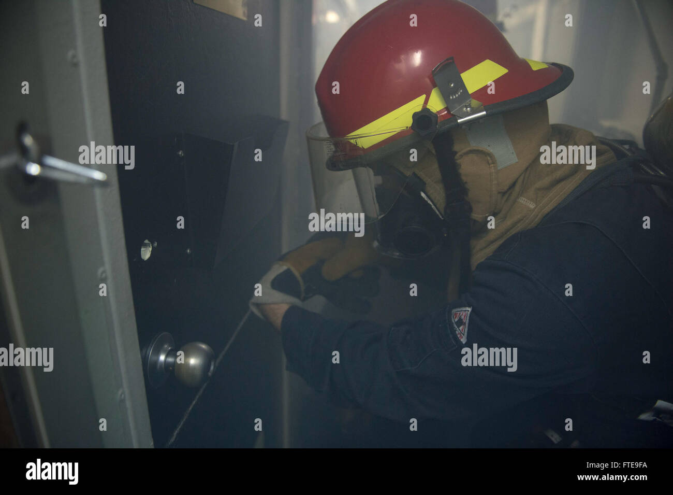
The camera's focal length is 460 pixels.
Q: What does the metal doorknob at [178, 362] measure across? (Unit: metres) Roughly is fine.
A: Close to 0.05m.
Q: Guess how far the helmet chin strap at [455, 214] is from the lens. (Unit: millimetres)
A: Close to 618mm.
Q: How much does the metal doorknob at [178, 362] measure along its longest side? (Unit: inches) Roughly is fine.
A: I'd put the metal doorknob at [178, 362] at 3in.
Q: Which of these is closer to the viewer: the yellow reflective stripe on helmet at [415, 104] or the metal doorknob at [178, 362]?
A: The metal doorknob sits closer.
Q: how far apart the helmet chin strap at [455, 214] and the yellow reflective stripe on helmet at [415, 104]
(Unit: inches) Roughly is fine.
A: Just about 6in.
